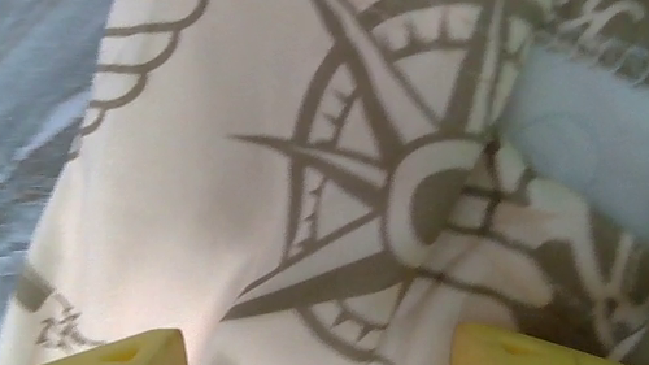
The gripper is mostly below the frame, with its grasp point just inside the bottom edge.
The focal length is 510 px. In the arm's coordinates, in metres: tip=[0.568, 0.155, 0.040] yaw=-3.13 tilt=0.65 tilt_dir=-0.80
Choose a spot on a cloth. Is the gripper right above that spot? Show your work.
Cloth: pixel (326, 173)
Where the gripper would land: (327, 345)
Gap right in the image ≈ 0.000 m
Gap up in the image ≈ 0.033 m
Image right, in the arm's axes = (cos(yaw), sin(yaw)) = (cos(-3.13), sin(-3.13)) = (-1.000, -0.012)
Image up, in the arm's axes = (-sin(yaw), cos(yaw)) = (0.012, -1.000)
Move = gap right * image right + gap up * image up = 0.000 * (-1.000, -0.012) + 0.033 * (0.012, -1.000) = (0.000, -0.033) m
New position = tip + move = (0.568, 0.155) + (0.000, -0.033) = (0.568, 0.122) m
Distance to move = sqrt(0.000^2 + (-0.033)^2) = 0.033 m
Lined up (within 0.02 m)? 0.033 >= 0.02, so no
